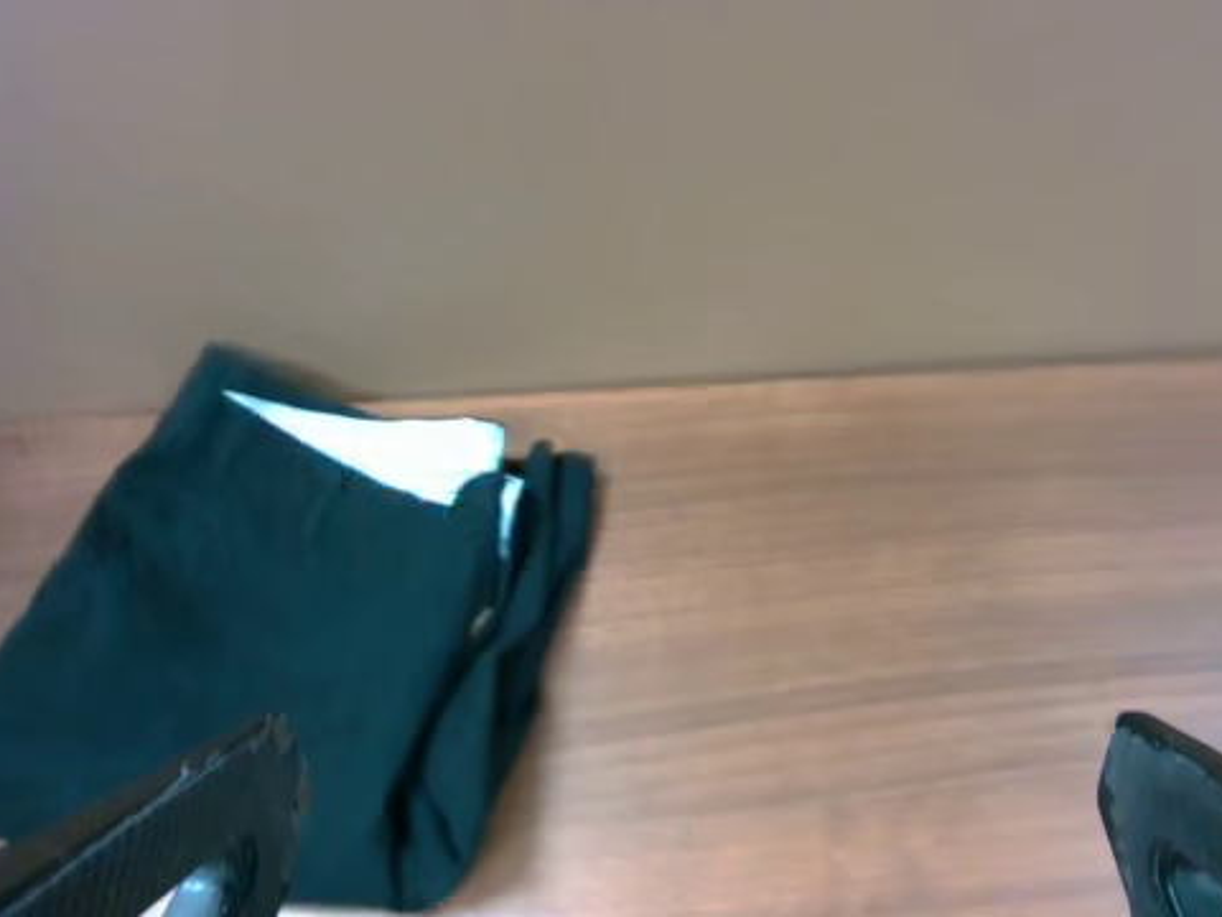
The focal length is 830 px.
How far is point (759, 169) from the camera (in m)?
0.430
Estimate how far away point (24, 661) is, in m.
0.390
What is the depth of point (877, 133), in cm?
41.8
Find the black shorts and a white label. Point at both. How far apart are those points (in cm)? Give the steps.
Black shorts: pixel (276, 635), depth ≈ 42.3 cm
White label: pixel (390, 447), depth ≈ 48.9 cm
Difference in the image plane ≈ 10.4 cm
Depth difference = 48.9 − 42.3 = 6.6 cm
Total distance = √(difference in the image plane² + depth difference²) = √(10.4² + 6.6²) = 12.3 cm
